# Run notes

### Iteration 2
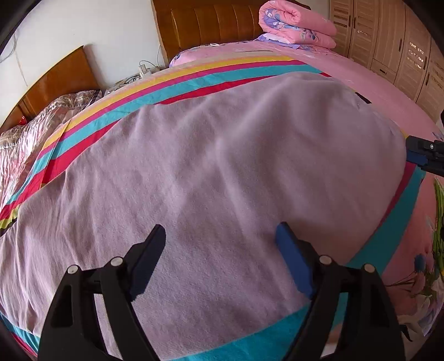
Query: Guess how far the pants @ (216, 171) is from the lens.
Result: approx. 16.7 cm
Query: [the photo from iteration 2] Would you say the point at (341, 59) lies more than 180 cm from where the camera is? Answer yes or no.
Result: no

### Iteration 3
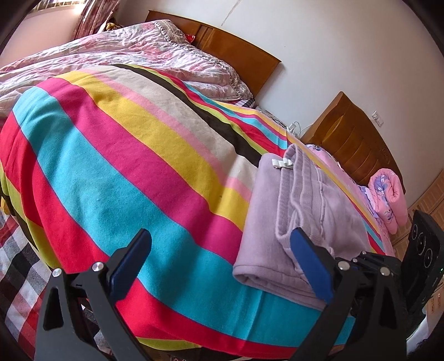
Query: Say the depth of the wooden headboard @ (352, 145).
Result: approx. 126.6 cm

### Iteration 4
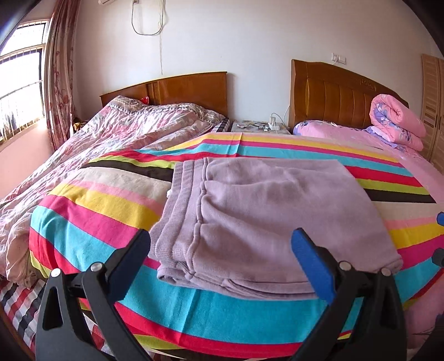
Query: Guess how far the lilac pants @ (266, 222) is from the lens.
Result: approx. 17.8 cm
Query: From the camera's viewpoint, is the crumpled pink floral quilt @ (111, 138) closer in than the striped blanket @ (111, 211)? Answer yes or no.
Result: no
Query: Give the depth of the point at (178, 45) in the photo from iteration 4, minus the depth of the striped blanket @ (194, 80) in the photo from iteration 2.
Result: 93.6 cm
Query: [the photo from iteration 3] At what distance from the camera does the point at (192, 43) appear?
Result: approx. 122.3 cm
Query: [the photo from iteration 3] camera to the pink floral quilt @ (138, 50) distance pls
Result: approx. 90.1 cm
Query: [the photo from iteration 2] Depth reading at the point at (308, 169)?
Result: approx. 15.8 cm
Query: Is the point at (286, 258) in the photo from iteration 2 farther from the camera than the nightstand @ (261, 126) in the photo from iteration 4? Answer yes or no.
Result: no
